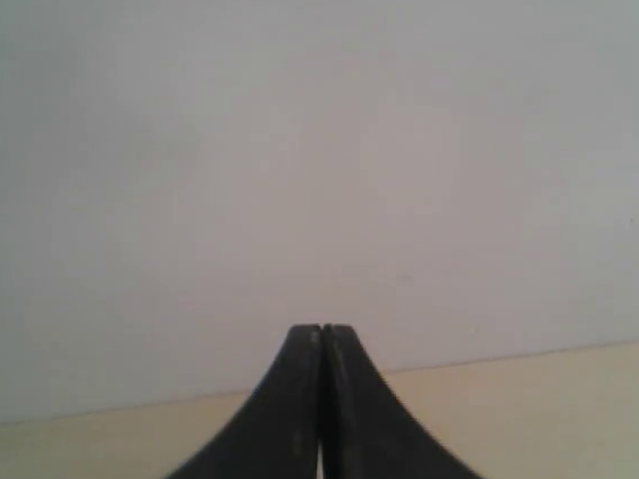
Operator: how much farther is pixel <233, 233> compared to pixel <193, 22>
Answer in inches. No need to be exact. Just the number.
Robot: 4
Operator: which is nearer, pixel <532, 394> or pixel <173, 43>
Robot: pixel <173, 43>
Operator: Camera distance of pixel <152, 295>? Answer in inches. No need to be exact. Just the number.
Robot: 22
